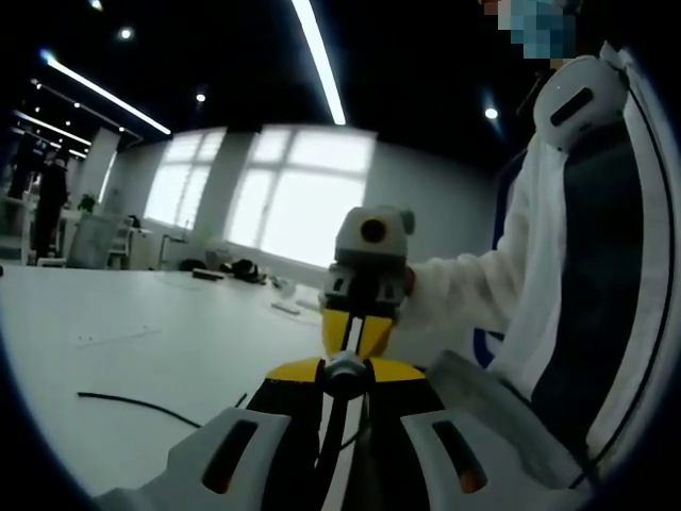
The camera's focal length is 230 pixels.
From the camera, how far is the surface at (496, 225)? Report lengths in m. 2.14
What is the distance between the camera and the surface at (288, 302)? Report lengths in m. 1.26
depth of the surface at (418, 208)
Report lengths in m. 2.36
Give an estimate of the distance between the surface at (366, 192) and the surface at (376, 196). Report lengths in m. 0.12
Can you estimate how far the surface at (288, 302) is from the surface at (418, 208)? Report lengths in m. 1.78
